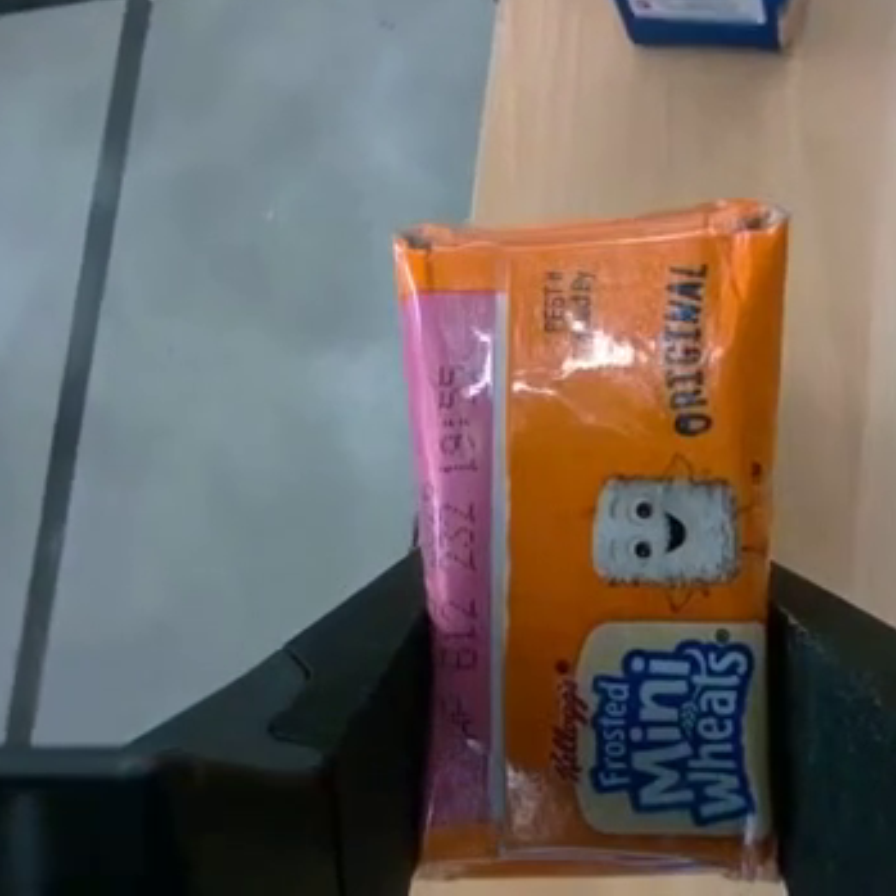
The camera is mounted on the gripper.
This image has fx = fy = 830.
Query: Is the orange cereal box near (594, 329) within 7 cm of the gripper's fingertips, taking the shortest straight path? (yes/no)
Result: yes
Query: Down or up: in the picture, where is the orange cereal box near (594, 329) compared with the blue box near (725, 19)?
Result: down
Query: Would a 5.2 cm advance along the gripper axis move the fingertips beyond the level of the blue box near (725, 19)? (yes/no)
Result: no
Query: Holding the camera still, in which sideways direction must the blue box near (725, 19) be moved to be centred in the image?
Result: left
